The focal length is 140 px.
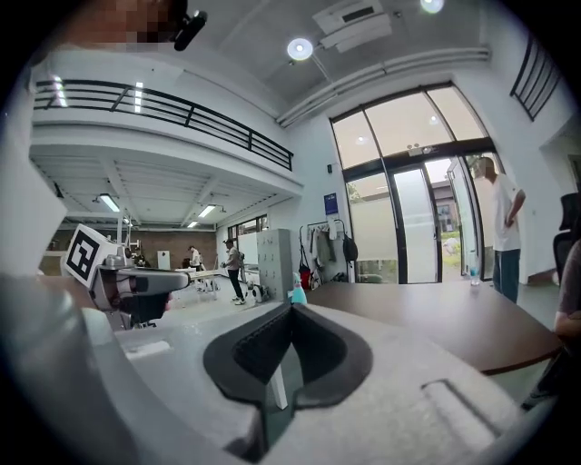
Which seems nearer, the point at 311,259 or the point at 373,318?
the point at 373,318

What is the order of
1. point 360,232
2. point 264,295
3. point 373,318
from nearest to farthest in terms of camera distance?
point 373,318
point 360,232
point 264,295

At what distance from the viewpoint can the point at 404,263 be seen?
213.3 cm

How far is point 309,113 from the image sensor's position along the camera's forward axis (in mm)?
3087

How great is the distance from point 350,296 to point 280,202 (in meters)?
3.305

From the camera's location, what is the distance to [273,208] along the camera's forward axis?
12.824 feet

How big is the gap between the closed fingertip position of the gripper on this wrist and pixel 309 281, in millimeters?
2692

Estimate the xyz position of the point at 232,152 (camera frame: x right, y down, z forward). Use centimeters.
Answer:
(-92.3, -131.1, 183.6)

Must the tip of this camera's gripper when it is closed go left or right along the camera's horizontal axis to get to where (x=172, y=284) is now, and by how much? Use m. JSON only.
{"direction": "left", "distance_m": 0.165}

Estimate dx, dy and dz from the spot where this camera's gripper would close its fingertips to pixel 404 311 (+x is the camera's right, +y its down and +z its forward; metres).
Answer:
(0.505, 0.282, 0.360)

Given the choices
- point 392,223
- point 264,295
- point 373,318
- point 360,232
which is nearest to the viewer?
point 373,318

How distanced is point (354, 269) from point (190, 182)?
3907mm

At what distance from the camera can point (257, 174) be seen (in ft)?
7.473

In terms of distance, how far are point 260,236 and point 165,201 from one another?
2852 millimetres

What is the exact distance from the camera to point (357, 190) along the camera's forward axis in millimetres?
2729

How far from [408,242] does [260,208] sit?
3912mm

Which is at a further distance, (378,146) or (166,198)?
(166,198)

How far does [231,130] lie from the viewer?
2131 mm

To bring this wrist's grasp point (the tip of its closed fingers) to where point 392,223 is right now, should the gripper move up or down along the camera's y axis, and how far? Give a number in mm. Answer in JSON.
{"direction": "up", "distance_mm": 302}

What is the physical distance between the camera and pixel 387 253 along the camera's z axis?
93.57 inches

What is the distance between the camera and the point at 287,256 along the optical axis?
335.5 centimetres

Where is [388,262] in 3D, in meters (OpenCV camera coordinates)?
(1.872, 0.512, 2.364)

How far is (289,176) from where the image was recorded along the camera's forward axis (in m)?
2.827

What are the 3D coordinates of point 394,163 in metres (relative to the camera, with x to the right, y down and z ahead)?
(1.982, -1.439, 2.132)

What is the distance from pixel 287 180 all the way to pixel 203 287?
13.973 ft

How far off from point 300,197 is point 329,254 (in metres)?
1.596
